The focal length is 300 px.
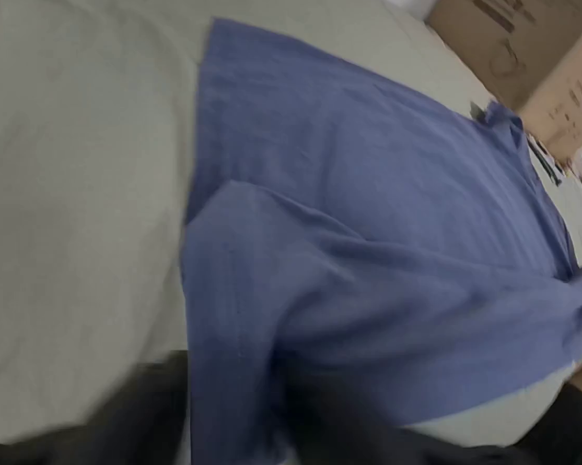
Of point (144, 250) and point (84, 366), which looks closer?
point (84, 366)

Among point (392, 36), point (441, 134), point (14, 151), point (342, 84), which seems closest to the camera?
point (14, 151)

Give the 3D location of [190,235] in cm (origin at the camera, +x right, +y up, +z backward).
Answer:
(-5.0, -0.1, -14.3)

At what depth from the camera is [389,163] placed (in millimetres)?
249

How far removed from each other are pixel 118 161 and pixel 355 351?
0.17m

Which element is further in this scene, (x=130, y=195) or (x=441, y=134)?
(x=441, y=134)

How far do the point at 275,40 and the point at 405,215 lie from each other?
0.23m

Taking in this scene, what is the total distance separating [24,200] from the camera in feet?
0.38

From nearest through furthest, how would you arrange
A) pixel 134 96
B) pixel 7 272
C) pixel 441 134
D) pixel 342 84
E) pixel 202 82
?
1. pixel 7 272
2. pixel 134 96
3. pixel 202 82
4. pixel 342 84
5. pixel 441 134

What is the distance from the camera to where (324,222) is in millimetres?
175

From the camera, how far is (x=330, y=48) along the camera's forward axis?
1.093ft

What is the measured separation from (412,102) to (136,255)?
358mm

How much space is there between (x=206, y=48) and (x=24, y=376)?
0.29 metres

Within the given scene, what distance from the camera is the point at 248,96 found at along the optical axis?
0.723 feet

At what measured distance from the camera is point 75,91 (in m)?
0.16

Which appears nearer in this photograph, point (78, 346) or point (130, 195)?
point (78, 346)

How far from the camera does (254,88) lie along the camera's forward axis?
0.23 meters

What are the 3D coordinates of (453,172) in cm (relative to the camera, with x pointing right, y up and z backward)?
(18.3, 6.4, -29.9)

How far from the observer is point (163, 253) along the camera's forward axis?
0.456ft

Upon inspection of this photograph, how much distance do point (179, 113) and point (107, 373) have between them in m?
0.17

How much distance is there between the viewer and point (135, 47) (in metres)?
0.21

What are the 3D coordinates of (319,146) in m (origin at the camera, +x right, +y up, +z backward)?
(0.023, 0.065, -0.222)

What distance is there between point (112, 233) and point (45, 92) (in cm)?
14.1
